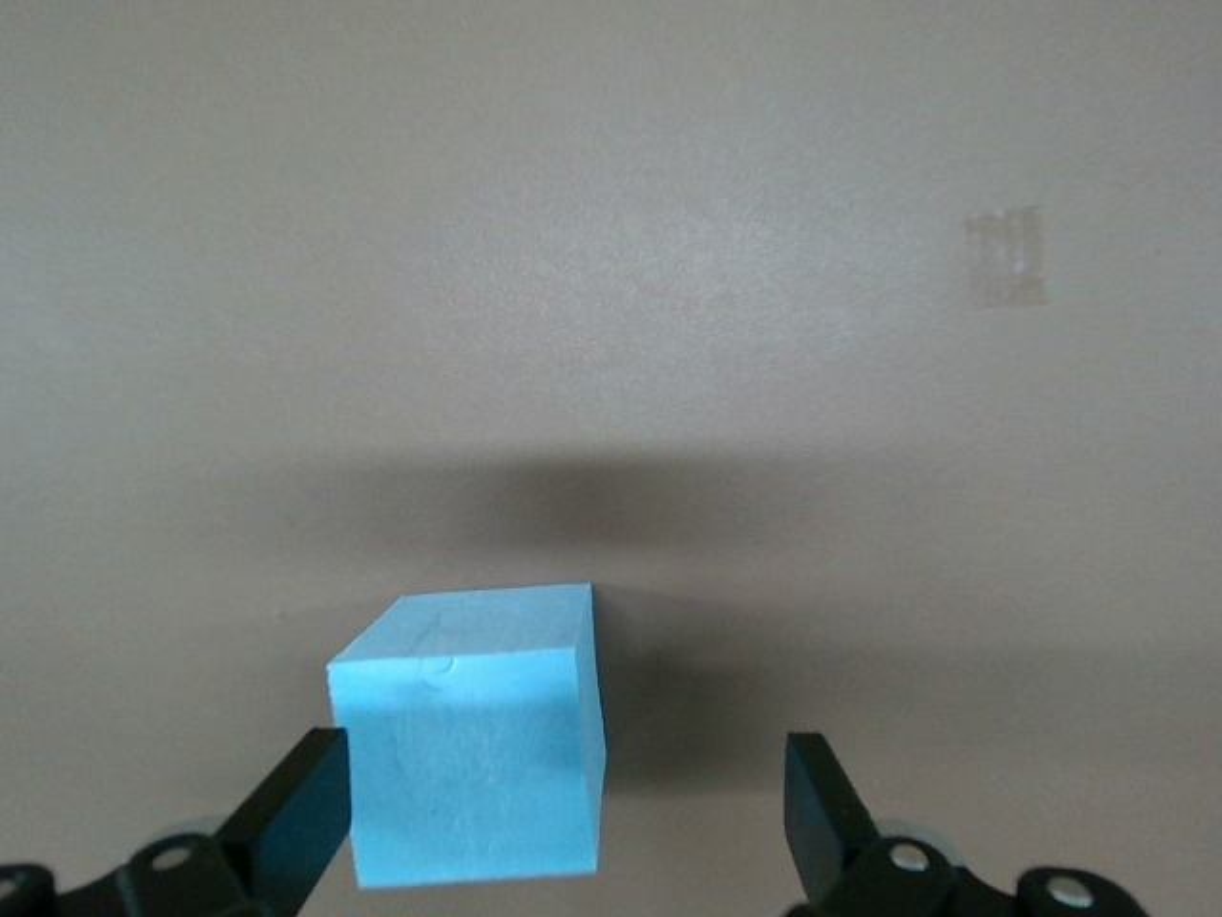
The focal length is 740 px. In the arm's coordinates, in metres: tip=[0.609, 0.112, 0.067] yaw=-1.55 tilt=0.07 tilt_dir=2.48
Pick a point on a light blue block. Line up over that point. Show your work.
Light blue block: at (464, 698)
Going straight down, the gripper lands at: (576, 716)
Offset right in the picture: about -0.027 m
Offset up in the picture: about 0.006 m
Picture right, in the arm's axes = (cos(yaw), sin(yaw)) = (cos(-1.55), sin(-1.55)) = (0.021, -1.000)
Picture up, in the arm's axes = (-sin(yaw), cos(yaw)) = (1.000, 0.021)
Move = offset right * picture right + offset up * picture up = -0.027 * (0.021, -1.000) + 0.006 * (1.000, 0.021) = (0.005, 0.027) m
New position = tip + move = (0.609, 0.112) + (0.005, 0.027) = (0.614, 0.139) m
Distance to move = sqrt(0.005^2 + 0.027^2) = 0.027 m
Lined up to begin with (within 0.02 m)? 0.027 >= 0.02, so no
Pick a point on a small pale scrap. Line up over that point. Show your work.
Small pale scrap: at (1007, 237)
Going straight down, the gripper lands at: (576, 716)
Offset right in the picture: about 0.128 m
Offset up in the picture: about 0.119 m
Picture right, in the arm's axes = (cos(yaw), sin(yaw)) = (cos(-1.55), sin(-1.55)) = (0.021, -1.000)
Picture up, in the arm's axes = (-sin(yaw), cos(yaw)) = (1.000, 0.021)
Move = offset right * picture right + offset up * picture up = 0.128 * (0.021, -1.000) + 0.119 * (1.000, 0.021) = (0.122, -0.126) m
New position = tip + move = (0.609, 0.112) + (0.122, -0.126) = (0.731, -0.014) m
Distance to move = sqrt(0.122^2 + (-0.126)^2) = 0.175 m
Lined up to begin with (within 0.02 m)? 0.175 >= 0.02, so no
